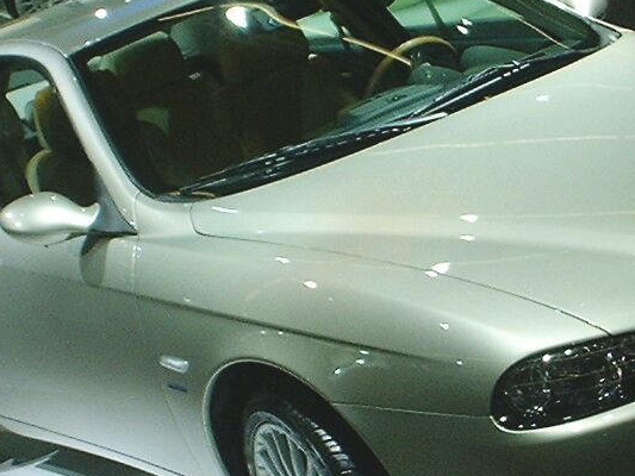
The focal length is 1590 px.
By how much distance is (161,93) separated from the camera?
161 inches

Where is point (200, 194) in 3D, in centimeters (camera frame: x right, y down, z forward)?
(-27, -10, 373)

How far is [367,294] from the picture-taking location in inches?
120

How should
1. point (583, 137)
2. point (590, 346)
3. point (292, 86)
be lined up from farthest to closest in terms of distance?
1. point (292, 86)
2. point (583, 137)
3. point (590, 346)

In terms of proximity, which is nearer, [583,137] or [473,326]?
[473,326]

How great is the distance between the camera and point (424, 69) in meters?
4.24

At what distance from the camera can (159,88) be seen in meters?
4.11

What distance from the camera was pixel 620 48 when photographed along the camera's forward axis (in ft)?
13.6

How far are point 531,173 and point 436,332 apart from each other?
593 mm

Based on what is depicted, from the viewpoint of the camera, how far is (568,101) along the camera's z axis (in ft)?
12.2

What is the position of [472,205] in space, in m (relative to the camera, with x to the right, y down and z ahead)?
(0.32, -0.07, 3.25)

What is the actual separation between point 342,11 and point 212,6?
0.39m

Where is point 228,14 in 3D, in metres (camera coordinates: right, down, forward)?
(-0.24, -0.59, 4.27)

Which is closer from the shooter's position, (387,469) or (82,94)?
(387,469)

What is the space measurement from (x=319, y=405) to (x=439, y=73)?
131cm

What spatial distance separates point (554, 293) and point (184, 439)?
3.91 feet

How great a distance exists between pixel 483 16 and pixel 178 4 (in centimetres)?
85

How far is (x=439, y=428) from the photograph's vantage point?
2886 mm

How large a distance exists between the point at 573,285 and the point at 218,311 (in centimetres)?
87

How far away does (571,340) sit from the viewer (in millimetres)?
2746

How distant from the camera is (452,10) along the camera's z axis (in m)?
4.44

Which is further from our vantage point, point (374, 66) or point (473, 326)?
point (374, 66)

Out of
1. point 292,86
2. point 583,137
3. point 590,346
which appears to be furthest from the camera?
point 292,86
